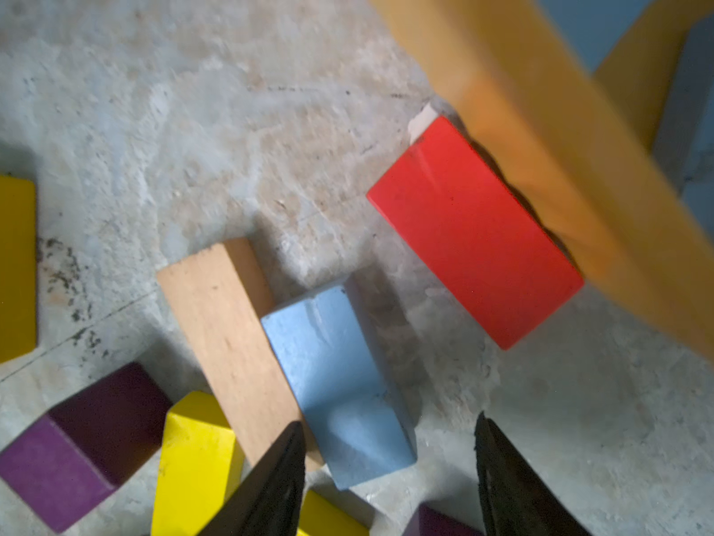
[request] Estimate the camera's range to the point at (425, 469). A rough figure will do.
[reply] Looks like 11 cm.
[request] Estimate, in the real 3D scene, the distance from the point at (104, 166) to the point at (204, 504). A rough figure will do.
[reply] It comes to 11 cm.
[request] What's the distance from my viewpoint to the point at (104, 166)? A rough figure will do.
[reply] Somewhere near 11 cm.
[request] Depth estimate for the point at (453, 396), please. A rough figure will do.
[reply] Around 11 cm.
